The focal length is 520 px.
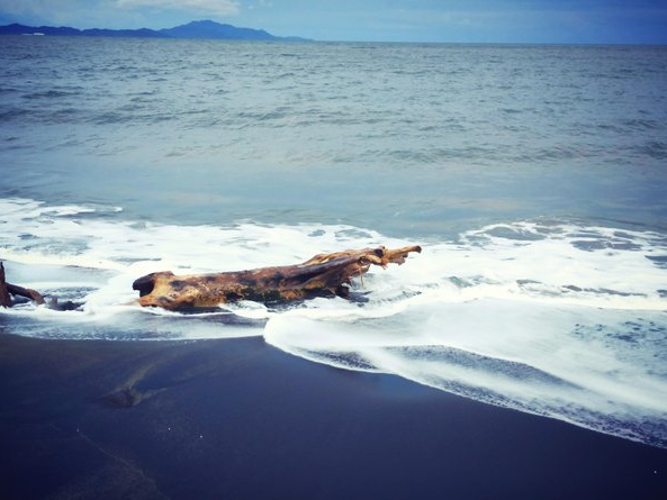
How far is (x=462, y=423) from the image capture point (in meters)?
2.80

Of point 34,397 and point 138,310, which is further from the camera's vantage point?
point 138,310

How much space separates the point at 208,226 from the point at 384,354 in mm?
4517

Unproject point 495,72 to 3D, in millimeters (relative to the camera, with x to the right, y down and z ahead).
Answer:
(13237, -14521, 42181)

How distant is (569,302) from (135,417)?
3714 millimetres

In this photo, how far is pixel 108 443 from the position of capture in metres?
2.55

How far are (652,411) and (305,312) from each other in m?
2.48

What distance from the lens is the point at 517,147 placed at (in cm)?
1449

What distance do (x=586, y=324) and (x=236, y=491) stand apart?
124 inches

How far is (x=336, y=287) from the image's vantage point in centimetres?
460

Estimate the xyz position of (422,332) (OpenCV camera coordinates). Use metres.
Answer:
(0.69, 0.63, 3.99)

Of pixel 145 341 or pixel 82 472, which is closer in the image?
pixel 82 472

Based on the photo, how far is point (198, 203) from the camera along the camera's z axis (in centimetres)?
875

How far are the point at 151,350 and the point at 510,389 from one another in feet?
7.77

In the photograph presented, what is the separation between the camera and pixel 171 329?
390 centimetres

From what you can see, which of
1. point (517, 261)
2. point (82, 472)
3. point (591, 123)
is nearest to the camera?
point (82, 472)

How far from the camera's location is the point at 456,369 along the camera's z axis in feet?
11.2

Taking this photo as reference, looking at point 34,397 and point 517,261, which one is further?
point 517,261

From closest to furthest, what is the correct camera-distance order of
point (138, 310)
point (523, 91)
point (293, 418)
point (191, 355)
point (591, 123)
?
point (293, 418) → point (191, 355) → point (138, 310) → point (591, 123) → point (523, 91)

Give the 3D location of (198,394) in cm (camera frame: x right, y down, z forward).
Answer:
(-79, 85, 303)

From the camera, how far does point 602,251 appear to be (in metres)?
6.45

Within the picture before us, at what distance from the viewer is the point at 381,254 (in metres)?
4.57

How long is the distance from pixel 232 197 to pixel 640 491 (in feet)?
25.9
